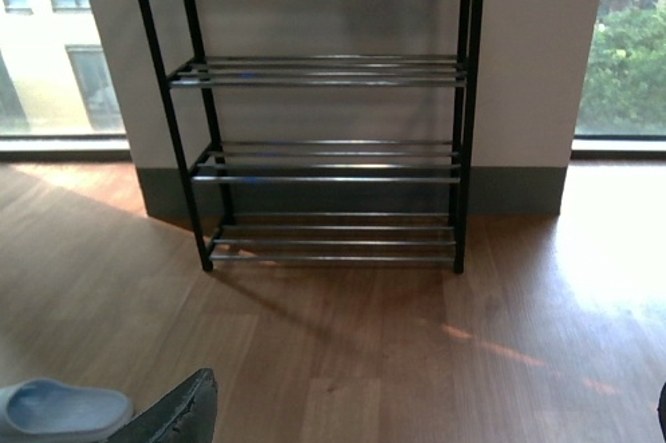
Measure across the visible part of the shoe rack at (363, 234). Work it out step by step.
Physical span ≈ 53.6 cm
Edges: (164, 107), (475, 107)
Apparent span = 475 − 164 = 311 px
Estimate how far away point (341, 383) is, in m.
0.783
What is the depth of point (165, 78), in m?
0.890
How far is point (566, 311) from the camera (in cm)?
92.7
